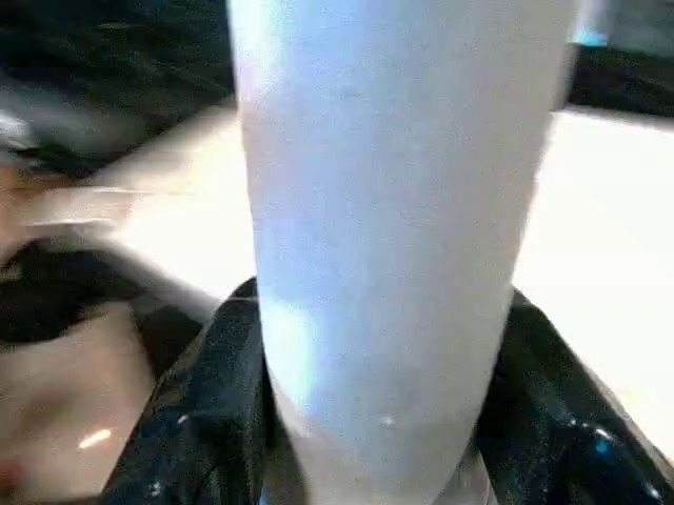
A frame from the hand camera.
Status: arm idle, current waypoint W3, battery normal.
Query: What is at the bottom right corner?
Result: It is a shiny black gripper finger.
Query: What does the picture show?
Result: A large pale cylindrical object is held upright between two black gripper fingers, with a blurry bright surface and dark clutter behind it.
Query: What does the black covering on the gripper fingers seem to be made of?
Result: It looks like glossy plastic or tape.
Query: Does pixel (x=447, y=119) fall at a range of less than 3 in from the camera? Reply YES or NO.
Result: YES.
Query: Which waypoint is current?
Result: Waypoint W3
Query: Tell which is farther away: pixel (x=637, y=411) or the point at (x=391, y=211).
Result: Pixel (x=637, y=411).
Query: From the camera's point of view, which is nearer: pixel (x=654, y=477) or pixel (x=490, y=360)?
Result: Pixel (x=654, y=477).
